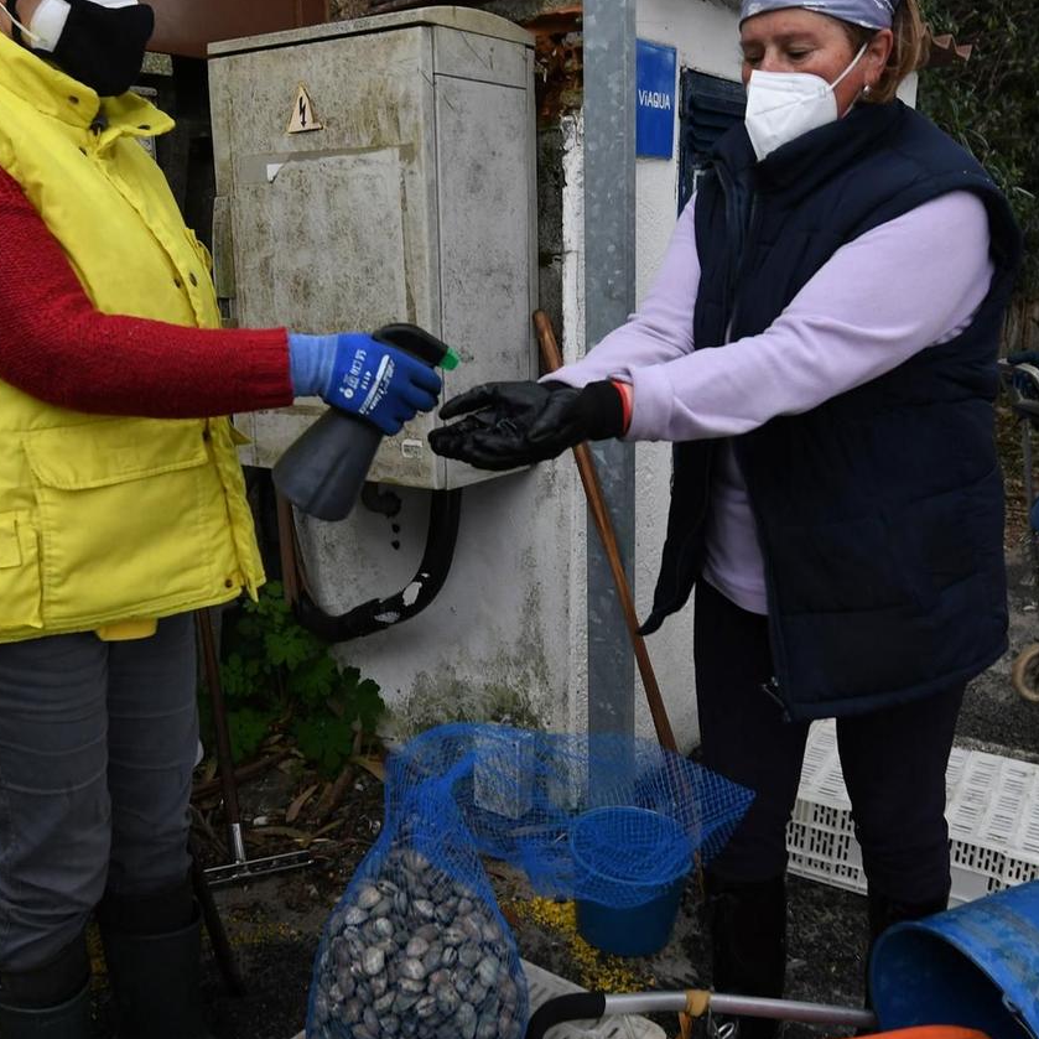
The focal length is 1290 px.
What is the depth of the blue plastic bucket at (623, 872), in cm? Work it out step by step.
Edge pixels: (628, 805), (628, 957)
Real size ≈ 25.5 cm
Apparent size = 957 - 805 = 152 px
Distance = focal length · real size / apparent size = 1290 · 25.5 / 152 = 216.4 cm
